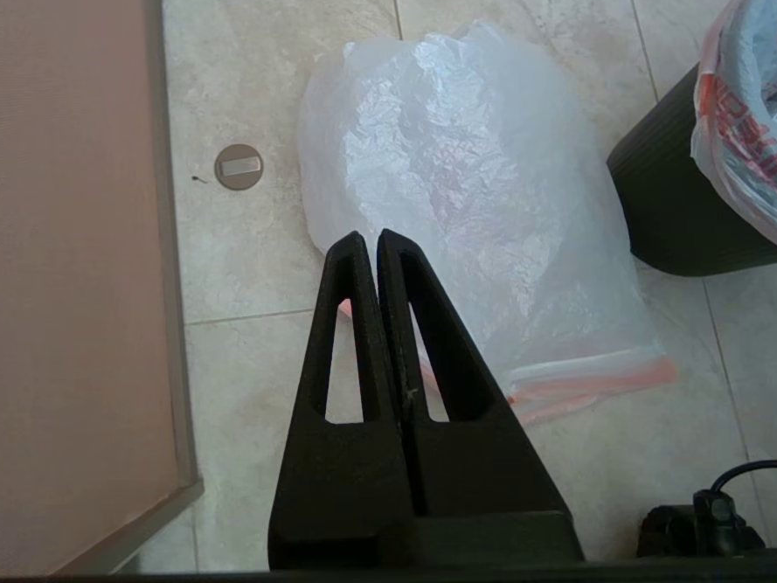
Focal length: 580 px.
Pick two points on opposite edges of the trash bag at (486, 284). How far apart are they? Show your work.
Physical span ≈ 41.8 cm
Opposite edges: (407, 42), (530, 420)
Apparent span = √((530 - 407)² + (420 - 42)²) = 398 px
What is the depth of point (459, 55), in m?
0.552
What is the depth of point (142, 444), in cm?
49.2
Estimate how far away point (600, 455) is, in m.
0.630
